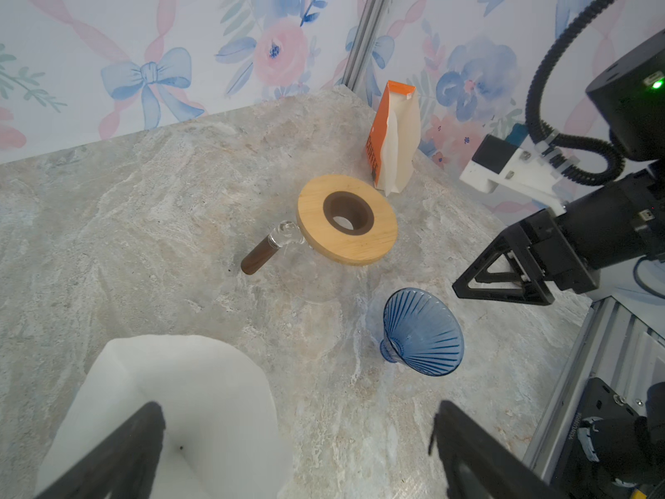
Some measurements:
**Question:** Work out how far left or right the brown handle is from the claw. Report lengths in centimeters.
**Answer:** 3.6 centimetres to the left.

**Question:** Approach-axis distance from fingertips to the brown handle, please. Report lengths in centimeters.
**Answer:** 23.5 centimetres.

